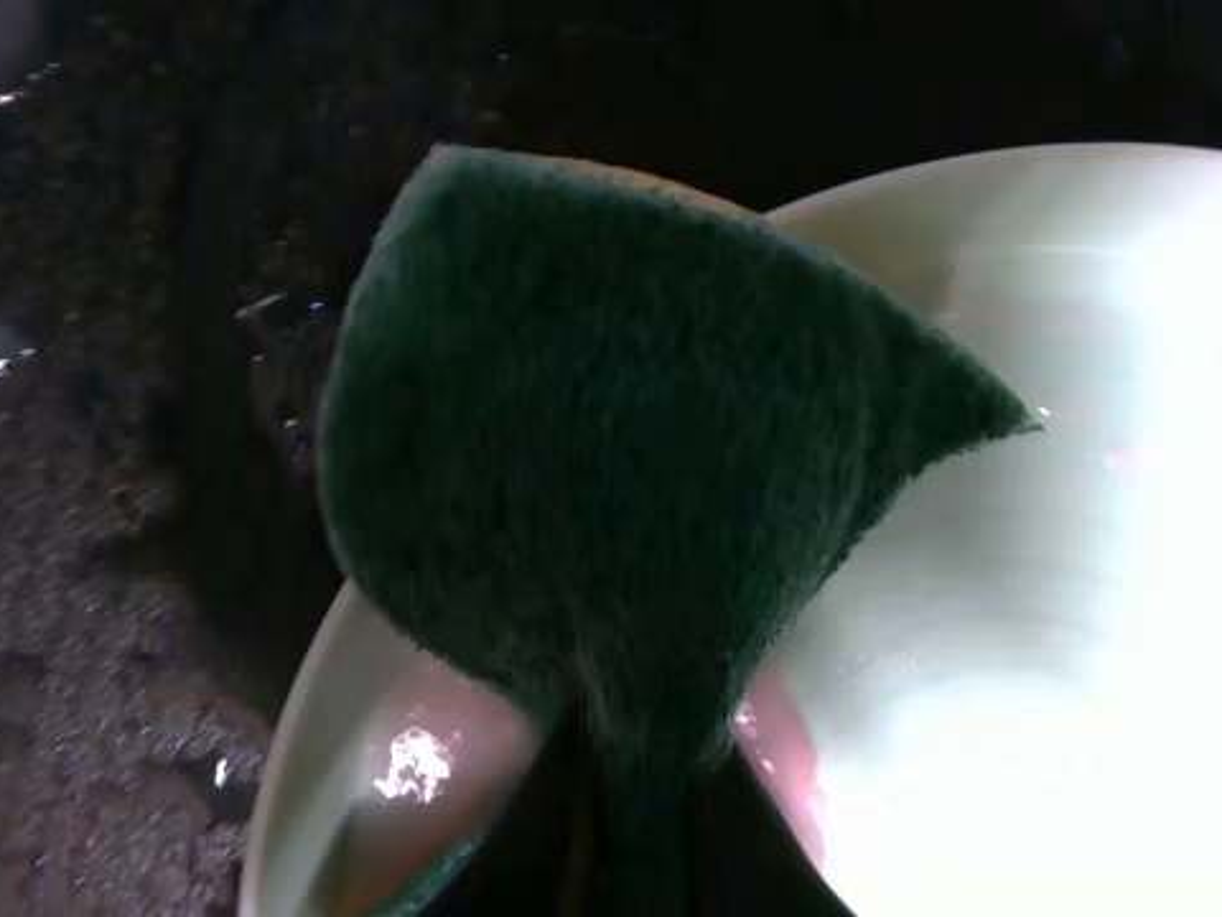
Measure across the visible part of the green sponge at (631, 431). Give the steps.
Actual size ≈ 5.6 cm
Edge pixels: (458, 668), (776, 234)
Size in the image = √((776 − 458)² + (668 − 234)²) = 538 px
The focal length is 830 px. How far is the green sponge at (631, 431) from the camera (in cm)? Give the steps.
Distance = focal length × actual size / size in the image = 830 × 5.6 / 538 = 8.6 cm
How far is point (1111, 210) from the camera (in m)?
0.094
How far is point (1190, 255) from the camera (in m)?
0.096
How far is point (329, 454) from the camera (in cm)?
8.6
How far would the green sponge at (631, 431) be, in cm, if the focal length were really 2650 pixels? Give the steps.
Distance = focal length × actual size / size in the image = 2650 × 5.6 / 538 = 27.6 cm
